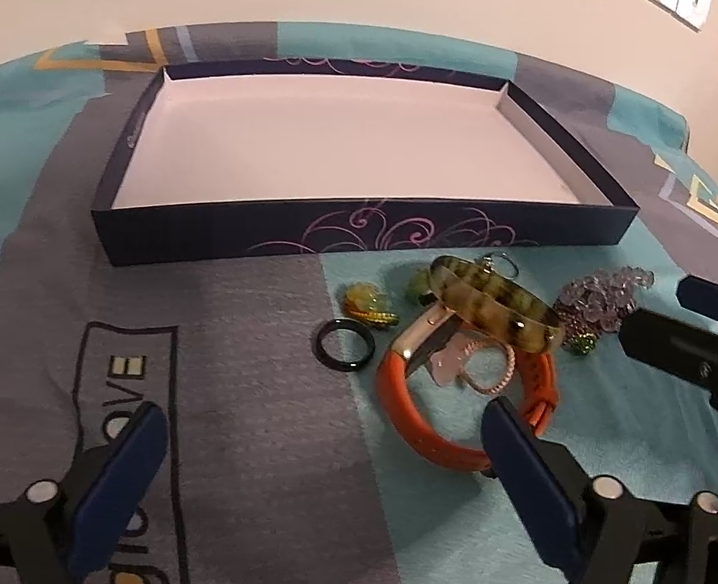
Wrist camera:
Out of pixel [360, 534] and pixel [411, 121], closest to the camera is pixel [360, 534].
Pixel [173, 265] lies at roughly 0.17 metres from the camera.
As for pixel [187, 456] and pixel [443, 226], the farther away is pixel [443, 226].
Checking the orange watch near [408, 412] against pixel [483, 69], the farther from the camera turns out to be pixel [483, 69].
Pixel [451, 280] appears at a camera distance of 0.14 metres.
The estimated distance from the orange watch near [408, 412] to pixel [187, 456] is 0.07 metres.
